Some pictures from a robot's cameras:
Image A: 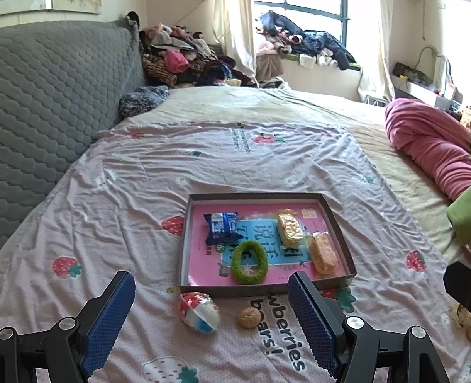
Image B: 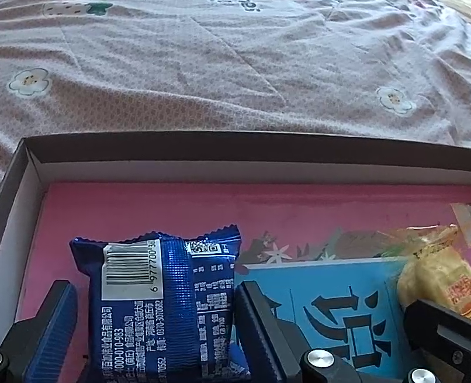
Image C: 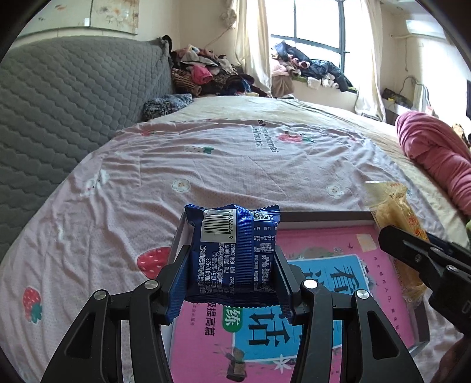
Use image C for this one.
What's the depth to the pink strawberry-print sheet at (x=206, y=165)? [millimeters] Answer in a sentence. The distance between the lens and the pink strawberry-print sheet at (x=206, y=165) is 356 millimetres.
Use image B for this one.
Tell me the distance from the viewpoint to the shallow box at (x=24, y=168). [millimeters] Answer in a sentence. The shallow box at (x=24, y=168) has a depth from the camera of 150 millimetres.
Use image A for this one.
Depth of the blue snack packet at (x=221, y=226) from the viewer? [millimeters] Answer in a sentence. The distance from the camera to the blue snack packet at (x=221, y=226) comes out to 450 millimetres.
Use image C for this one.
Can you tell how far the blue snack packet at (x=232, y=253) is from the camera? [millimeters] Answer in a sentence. The camera depth at the blue snack packet at (x=232, y=253) is 105 millimetres.
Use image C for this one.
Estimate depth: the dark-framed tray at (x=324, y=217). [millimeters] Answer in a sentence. The estimated depth of the dark-framed tray at (x=324, y=217) from the camera is 231 millimetres.
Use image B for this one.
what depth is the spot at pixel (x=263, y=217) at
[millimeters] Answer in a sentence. The estimated depth of the spot at pixel (x=263, y=217) from the camera is 178 millimetres.
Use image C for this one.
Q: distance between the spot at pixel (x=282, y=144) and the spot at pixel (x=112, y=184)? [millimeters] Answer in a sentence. distance from the spot at pixel (x=282, y=144) to the spot at pixel (x=112, y=184) is roughly 420 millimetres
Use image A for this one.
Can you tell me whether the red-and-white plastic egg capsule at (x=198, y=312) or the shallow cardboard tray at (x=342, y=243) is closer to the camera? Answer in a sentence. Comparing the red-and-white plastic egg capsule at (x=198, y=312) with the shallow cardboard tray at (x=342, y=243), the nearer to the camera is the red-and-white plastic egg capsule.
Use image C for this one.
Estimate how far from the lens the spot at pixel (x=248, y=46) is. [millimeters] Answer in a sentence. The spot at pixel (x=248, y=46) lies at roughly 1569 millimetres from the camera.
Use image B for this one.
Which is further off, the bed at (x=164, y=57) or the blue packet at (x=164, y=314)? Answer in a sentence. Between the blue packet at (x=164, y=314) and the bed at (x=164, y=57), the one that lies farther from the camera is the bed.
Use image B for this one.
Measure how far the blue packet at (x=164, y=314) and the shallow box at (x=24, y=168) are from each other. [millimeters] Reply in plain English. Straight-line distance, the blue packet at (x=164, y=314) to the shallow box at (x=24, y=168): 98 millimetres.
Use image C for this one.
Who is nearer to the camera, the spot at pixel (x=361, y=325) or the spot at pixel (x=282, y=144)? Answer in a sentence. Weighing the spot at pixel (x=361, y=325) against the spot at pixel (x=282, y=144) for camera distance, the nearer is the spot at pixel (x=361, y=325).
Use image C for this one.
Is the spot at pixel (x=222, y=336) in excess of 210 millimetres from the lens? no
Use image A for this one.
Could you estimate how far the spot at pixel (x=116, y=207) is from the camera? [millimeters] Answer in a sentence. Seen from the camera, the spot at pixel (x=116, y=207) lies at a depth of 507 millimetres.
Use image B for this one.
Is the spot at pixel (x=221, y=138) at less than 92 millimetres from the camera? no
